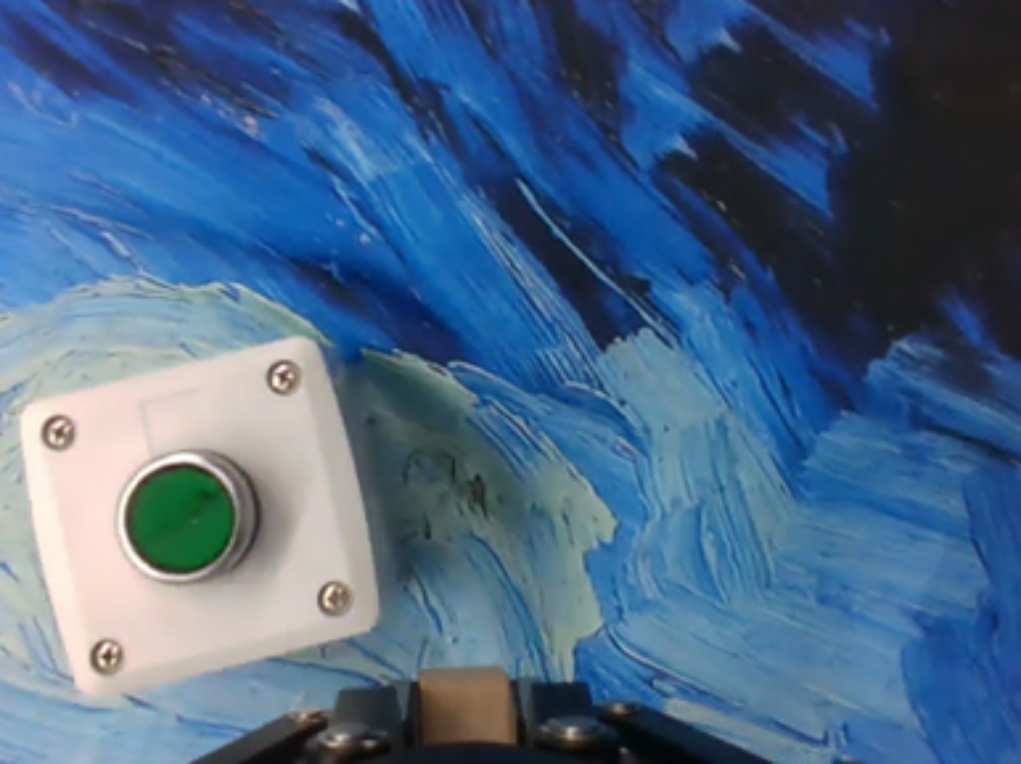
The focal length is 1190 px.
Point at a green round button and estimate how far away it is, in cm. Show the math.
Position in the image: (178, 511)
Edge pixels: (125, 518), (236, 518)
Size in pixels = 236 − 125 = 111 px
Real size ≈ 2.3 cm
Distance = focal length × real size / size in pixels = 1190 × 2.3 / 111 = 24.7 cm
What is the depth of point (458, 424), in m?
0.330
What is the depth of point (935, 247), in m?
0.331
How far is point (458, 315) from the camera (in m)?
0.333
